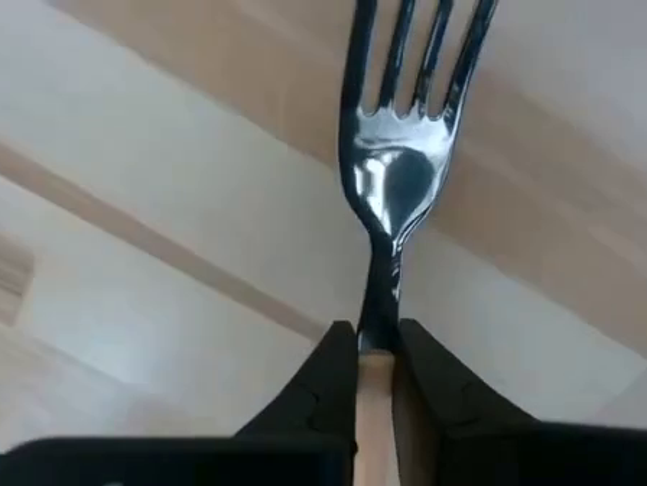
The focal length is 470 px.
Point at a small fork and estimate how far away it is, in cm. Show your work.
Pixel: (394, 145)
Opposite edges: (338, 150), (444, 180)
Span in pixels = sqrt((444 - 338)^2 + (180 - 150)^2) = 110 px
True span: about 2.4 cm
Depth = focal length * true span / span in pixels = 470 * 2.4 / 110 = 10.3 cm
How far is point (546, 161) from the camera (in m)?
0.112
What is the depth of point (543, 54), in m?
0.102
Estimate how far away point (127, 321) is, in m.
0.146
